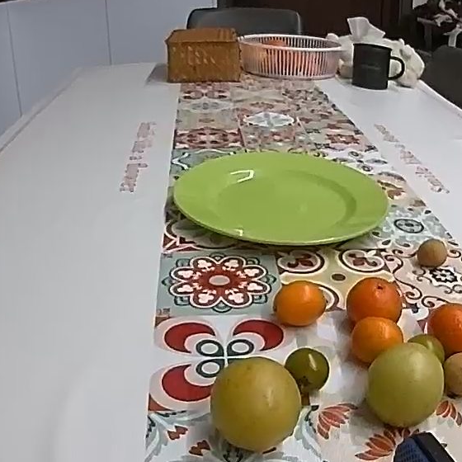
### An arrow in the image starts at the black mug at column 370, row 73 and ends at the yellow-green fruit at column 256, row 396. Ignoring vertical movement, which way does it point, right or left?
left

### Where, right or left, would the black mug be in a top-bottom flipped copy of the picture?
right

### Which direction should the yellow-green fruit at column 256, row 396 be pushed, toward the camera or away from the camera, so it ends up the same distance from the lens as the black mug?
away from the camera

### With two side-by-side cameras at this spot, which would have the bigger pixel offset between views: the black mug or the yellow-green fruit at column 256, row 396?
the yellow-green fruit

